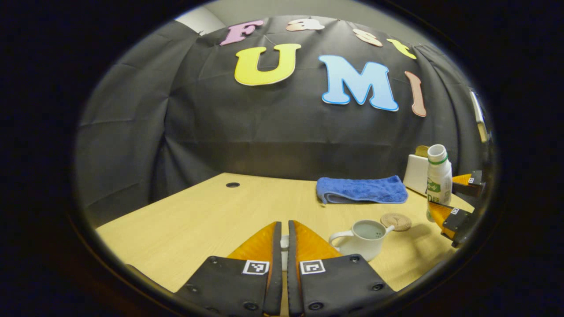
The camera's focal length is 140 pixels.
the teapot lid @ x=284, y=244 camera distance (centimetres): 9.3
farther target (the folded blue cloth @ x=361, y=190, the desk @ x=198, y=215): folded blue cloth
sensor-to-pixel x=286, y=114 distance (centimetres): 59.3
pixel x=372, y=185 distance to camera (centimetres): 45.8
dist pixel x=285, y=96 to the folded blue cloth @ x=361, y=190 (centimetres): 54.2
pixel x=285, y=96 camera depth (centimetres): 57.9
